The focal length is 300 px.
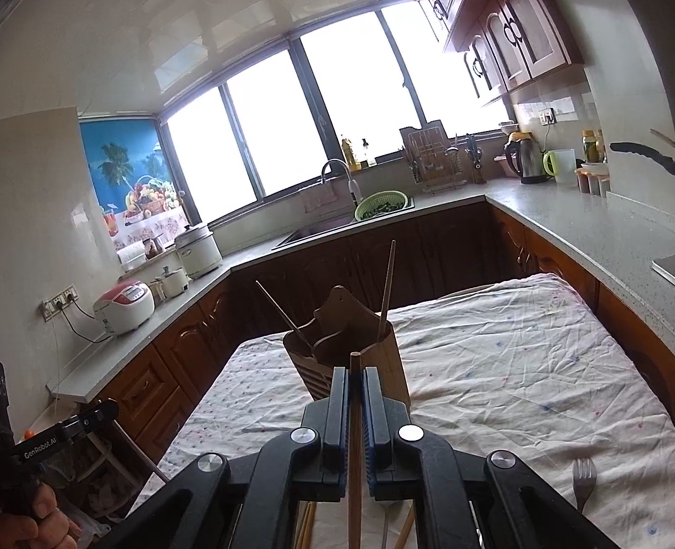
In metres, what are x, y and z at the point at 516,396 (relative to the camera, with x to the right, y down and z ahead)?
(0.231, 0.154, 0.317)

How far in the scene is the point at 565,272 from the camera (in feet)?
1.956

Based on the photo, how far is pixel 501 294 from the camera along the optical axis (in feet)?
1.780

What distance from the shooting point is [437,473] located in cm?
5.6

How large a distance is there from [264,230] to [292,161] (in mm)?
558

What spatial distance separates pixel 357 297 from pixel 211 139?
71.10 inches

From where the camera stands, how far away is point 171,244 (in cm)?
208.9

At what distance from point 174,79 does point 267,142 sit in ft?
3.191

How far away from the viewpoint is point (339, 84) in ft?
6.131

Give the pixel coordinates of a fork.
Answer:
[583,476]

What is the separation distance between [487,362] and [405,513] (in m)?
0.255

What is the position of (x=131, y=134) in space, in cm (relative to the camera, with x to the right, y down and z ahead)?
(-165.4, -115.0, 181.2)

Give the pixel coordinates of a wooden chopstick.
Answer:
[355,501]

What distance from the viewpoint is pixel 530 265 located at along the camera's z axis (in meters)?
0.860

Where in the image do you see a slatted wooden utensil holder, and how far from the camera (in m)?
(385, 363), 0.331 m

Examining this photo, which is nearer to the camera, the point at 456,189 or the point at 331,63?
the point at 456,189

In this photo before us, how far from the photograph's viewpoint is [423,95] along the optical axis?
1.775 meters

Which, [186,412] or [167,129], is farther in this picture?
[167,129]

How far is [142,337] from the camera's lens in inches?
40.97

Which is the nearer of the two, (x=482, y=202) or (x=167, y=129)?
(x=482, y=202)
